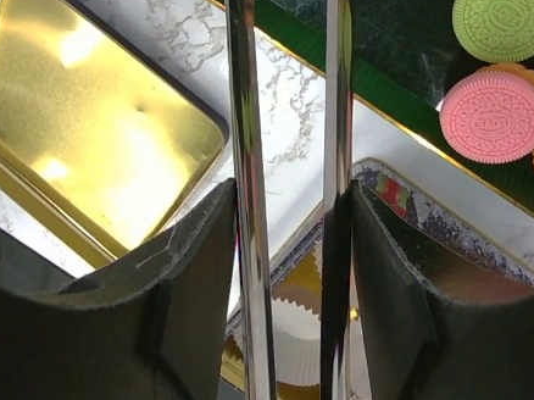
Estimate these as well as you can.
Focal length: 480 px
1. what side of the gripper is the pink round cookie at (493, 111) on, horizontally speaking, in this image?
Right
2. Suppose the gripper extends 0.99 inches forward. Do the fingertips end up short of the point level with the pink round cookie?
Yes
